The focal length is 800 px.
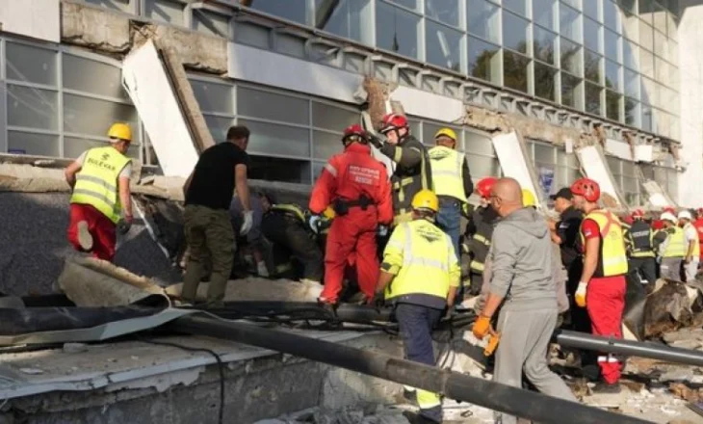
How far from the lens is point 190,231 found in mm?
6840

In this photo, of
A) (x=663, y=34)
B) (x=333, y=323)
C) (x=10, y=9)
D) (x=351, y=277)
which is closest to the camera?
(x=333, y=323)

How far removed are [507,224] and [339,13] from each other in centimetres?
999

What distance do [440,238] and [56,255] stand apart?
3.94 m

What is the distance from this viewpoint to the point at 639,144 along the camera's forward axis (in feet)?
92.6

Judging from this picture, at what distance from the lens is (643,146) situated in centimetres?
2802

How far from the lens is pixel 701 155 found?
1264 inches

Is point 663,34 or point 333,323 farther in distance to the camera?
point 663,34

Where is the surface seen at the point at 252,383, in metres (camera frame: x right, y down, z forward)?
(-0.66, 1.13, 5.29)

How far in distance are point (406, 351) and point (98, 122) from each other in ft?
20.7

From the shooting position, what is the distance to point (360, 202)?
23.8ft

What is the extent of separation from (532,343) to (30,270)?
4.74 meters

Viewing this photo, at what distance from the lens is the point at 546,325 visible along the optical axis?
5.94 metres

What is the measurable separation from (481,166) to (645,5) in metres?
15.1

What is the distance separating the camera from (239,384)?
516 cm

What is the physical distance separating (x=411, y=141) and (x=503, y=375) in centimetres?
268

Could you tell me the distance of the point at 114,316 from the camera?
522 cm

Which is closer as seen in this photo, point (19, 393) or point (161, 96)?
point (19, 393)

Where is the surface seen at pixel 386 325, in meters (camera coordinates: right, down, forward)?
(0.29, 0.93, 6.52)

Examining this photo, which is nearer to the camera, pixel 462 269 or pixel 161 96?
pixel 462 269

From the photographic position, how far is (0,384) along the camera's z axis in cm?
386

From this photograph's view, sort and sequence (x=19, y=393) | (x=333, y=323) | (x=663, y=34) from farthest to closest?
(x=663, y=34) → (x=333, y=323) → (x=19, y=393)

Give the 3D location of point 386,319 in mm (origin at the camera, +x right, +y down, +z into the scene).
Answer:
(287, 877, 6516)
